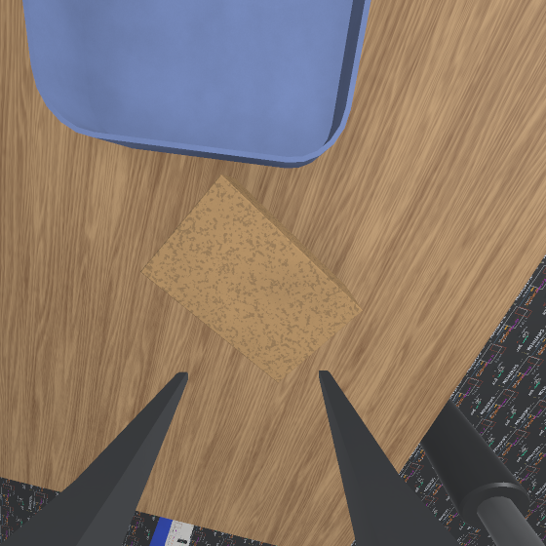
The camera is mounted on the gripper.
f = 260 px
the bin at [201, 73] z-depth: 0.223 m
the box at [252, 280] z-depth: 0.214 m
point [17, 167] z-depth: 0.252 m
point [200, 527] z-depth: 1.353 m
